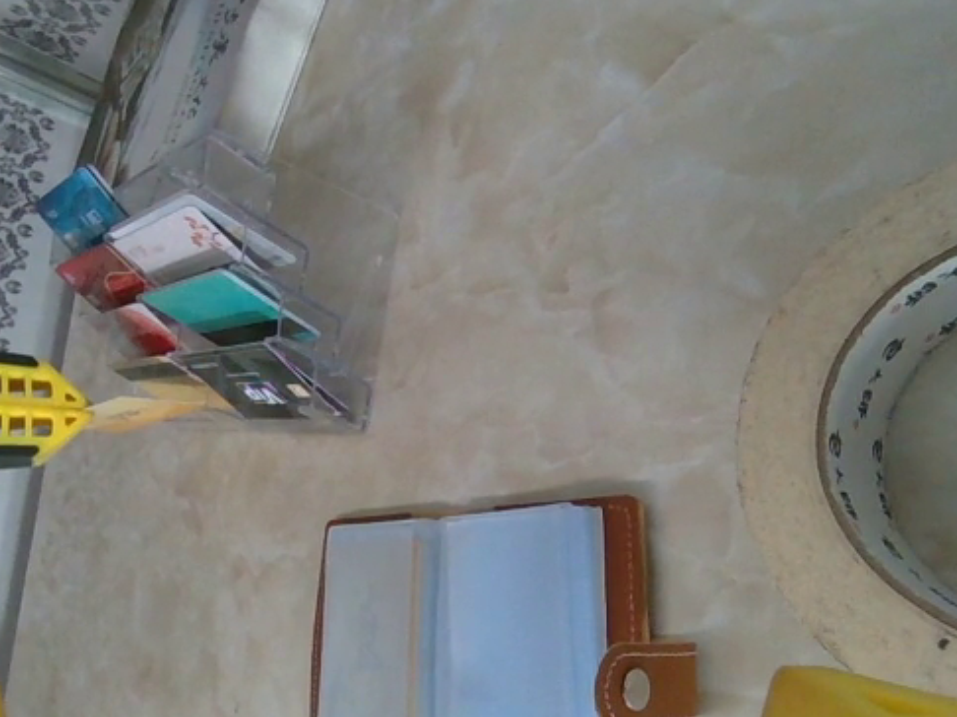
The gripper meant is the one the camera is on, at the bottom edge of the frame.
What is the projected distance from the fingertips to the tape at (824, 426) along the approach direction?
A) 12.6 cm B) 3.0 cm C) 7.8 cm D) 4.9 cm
C
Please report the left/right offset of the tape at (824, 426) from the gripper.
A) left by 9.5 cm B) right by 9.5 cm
B
